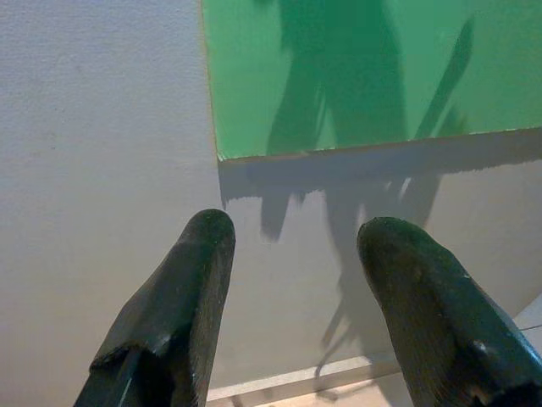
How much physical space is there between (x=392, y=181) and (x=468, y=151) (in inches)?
3.23

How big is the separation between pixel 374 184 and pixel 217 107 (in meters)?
0.186

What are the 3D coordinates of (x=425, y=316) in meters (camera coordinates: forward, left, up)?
(0.068, -0.030, -0.022)

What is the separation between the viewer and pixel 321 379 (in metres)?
0.735

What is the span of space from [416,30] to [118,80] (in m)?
0.208

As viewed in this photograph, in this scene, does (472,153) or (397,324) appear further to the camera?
(472,153)

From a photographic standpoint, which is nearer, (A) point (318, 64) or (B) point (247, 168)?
(A) point (318, 64)

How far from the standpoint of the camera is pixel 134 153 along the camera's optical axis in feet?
0.888

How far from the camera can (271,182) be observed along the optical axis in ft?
1.049

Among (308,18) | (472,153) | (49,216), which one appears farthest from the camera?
(472,153)

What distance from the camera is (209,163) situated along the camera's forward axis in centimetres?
29.1

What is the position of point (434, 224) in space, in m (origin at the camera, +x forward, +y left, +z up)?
(0.434, -0.202, -0.027)

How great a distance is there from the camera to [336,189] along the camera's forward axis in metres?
0.348

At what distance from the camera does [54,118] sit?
24.1 cm

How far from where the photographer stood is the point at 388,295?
3.36 inches

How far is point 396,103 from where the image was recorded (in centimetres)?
27.7

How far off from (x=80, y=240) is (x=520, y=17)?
405 millimetres

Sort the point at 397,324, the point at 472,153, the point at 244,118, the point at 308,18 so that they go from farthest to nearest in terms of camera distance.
1. the point at 472,153
2. the point at 244,118
3. the point at 308,18
4. the point at 397,324

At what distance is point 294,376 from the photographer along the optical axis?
2.315ft

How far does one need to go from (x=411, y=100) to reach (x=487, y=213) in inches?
9.87

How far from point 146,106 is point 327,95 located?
13.2 centimetres

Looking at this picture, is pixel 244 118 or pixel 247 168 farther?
pixel 247 168

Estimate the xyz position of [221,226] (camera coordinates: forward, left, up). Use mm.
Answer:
(91, 14, -6)
